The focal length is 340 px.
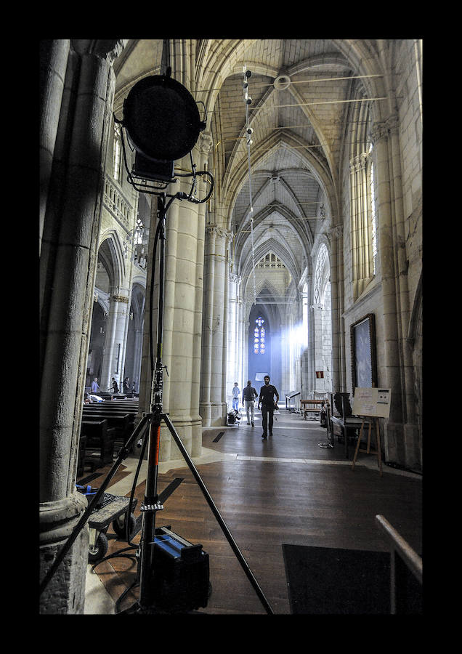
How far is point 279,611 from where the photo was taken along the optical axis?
5.74ft

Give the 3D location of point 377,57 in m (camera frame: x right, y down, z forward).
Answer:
(2.97, -5.46, 6.80)

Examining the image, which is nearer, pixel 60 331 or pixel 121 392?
pixel 60 331

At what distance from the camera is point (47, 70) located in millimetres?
1579

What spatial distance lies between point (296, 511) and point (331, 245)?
9514 millimetres

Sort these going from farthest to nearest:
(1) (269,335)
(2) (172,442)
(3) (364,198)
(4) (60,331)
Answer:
(1) (269,335)
(3) (364,198)
(2) (172,442)
(4) (60,331)

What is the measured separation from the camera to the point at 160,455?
16.6 feet

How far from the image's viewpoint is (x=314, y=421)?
13.2m

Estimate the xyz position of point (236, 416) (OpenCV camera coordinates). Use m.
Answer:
(0.18, 2.89, 10.88)

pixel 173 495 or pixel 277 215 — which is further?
pixel 277 215

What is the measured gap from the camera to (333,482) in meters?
4.40

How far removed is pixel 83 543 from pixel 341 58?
37.9ft

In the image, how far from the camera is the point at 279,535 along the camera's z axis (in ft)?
8.90

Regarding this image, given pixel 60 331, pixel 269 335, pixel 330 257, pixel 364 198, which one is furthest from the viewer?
pixel 269 335

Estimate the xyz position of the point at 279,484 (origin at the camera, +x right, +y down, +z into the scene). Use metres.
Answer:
(0.60, 1.97, 4.20)

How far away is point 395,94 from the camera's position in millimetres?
6551

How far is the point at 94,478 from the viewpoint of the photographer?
438cm

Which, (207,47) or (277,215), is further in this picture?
(277,215)

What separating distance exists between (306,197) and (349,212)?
741 centimetres

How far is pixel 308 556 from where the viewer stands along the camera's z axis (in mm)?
2363

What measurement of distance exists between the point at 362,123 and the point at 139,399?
955 cm

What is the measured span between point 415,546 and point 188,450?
3.61 metres

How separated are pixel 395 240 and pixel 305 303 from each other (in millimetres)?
16155
